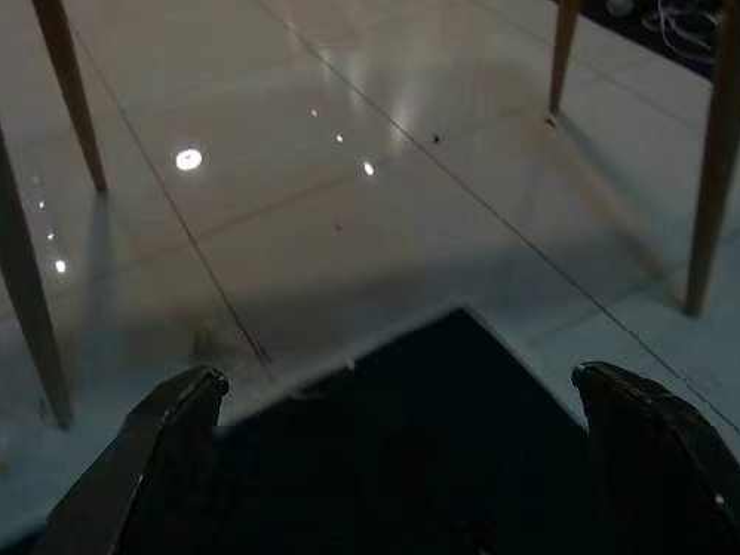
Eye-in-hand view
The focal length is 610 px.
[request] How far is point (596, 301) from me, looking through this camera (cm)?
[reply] 102.2 cm.
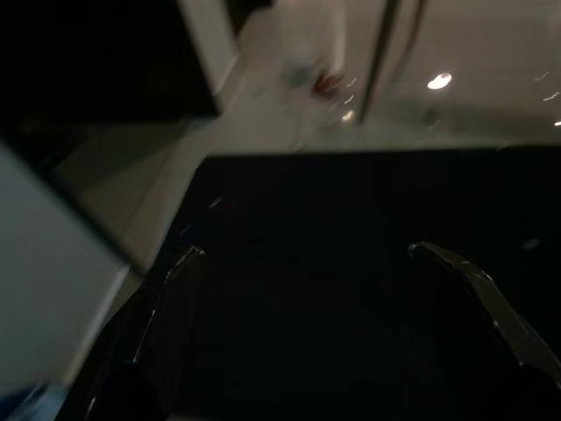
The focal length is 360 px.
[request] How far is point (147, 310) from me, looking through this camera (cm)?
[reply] 7.5 cm.
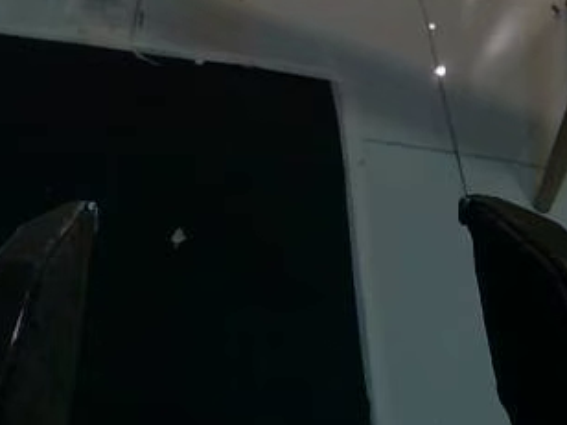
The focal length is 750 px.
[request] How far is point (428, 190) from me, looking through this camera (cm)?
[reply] 111.7 cm.
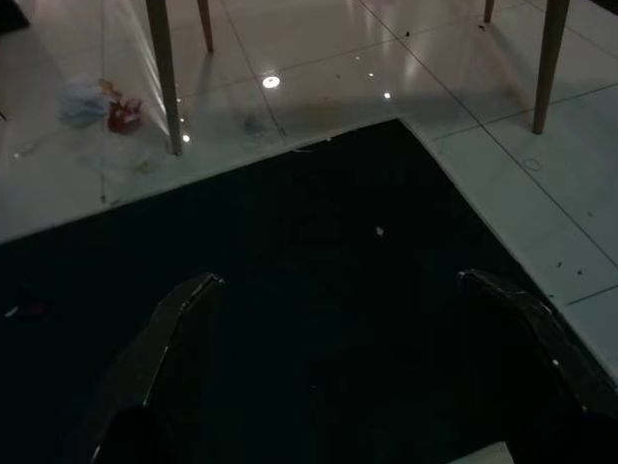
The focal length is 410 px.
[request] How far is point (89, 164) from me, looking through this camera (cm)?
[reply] 118.3 cm.
